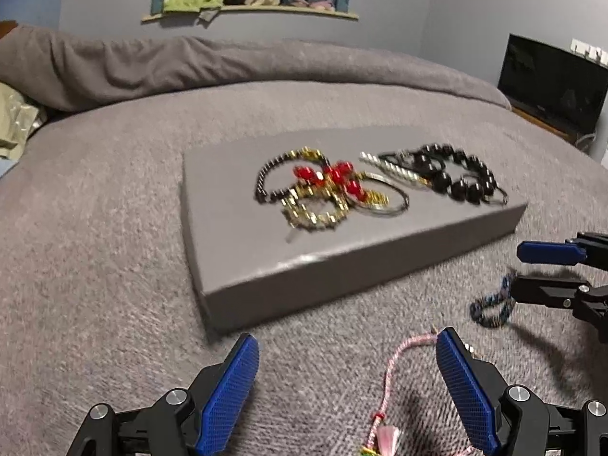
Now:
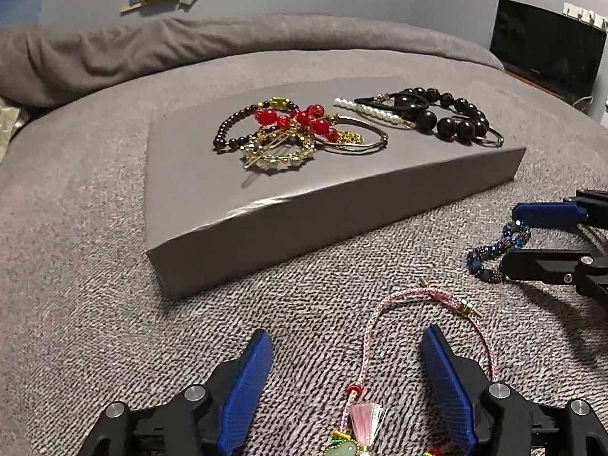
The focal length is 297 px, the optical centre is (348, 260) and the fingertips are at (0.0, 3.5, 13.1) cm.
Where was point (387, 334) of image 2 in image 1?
[403, 370]
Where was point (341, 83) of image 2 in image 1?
[363, 131]
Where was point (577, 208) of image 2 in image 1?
[577, 249]
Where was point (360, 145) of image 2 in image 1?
[386, 207]
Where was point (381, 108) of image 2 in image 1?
[402, 167]
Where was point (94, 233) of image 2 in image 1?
[131, 261]
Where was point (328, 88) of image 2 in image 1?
[352, 138]
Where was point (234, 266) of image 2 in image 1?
[276, 309]
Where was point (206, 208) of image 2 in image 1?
[255, 257]
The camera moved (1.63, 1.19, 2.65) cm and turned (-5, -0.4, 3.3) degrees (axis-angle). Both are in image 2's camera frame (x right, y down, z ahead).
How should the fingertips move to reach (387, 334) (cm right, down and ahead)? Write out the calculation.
In image 1: (403, 370)
Lens distortion: too large to triangulate
Estimated depth ~ 12.0 cm
Right of the camera = (x - centre x) * depth / focal length = (387 - 348) * 12.0 / 297 = 1.6 cm
Down from the camera = (y - centre y) * depth / focal length = (334 - 260) * 12.0 / 297 = 3.0 cm
Offset = (right, down, depth) - fingertips = (1.6, 3.0, 12.0) - (0.0, 3.5, 13.1) = (1.6, -0.5, -1.1) cm
Between the fingers? yes
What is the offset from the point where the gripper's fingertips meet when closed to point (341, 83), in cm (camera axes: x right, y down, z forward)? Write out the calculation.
In image 1: (363, 131)
Lens distortion: too large to triangulate
Estimated depth ~ 25.3 cm
Right of the camera ~ -0.7 cm
Down from the camera ~ -17.4 cm
Offset = (right, down, depth) - fingertips = (-0.7, -17.4, 25.3) - (0.0, 3.5, 13.1) = (-0.7, -20.9, 12.2) cm
Between the fingers? no
